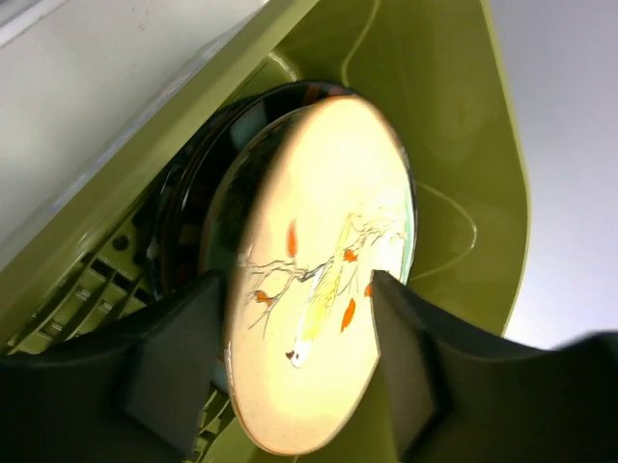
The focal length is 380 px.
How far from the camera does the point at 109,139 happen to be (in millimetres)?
224

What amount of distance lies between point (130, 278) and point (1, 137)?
0.326ft

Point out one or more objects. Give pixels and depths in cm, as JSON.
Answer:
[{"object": "olive-green rectangular plastic bin", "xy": [454, 145], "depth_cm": 27.2}]

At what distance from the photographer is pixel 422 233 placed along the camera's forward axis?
34.1 cm

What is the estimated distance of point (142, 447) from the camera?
85 millimetres

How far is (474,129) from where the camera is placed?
254mm

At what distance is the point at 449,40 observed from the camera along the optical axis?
0.207 m

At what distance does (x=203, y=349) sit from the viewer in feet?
0.423

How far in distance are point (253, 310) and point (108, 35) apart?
19.0cm

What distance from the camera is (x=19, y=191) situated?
19.8 cm

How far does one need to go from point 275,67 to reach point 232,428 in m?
0.280

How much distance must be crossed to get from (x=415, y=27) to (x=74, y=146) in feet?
0.669

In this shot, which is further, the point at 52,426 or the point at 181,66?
the point at 181,66

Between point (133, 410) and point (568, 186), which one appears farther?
point (568, 186)

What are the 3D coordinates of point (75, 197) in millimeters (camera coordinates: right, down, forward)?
(-57, -9, 90)

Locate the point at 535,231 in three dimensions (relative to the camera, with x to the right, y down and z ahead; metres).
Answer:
(0.211, -0.004, 0.352)

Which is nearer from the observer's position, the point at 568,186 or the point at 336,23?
the point at 336,23

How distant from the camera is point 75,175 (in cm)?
21.4
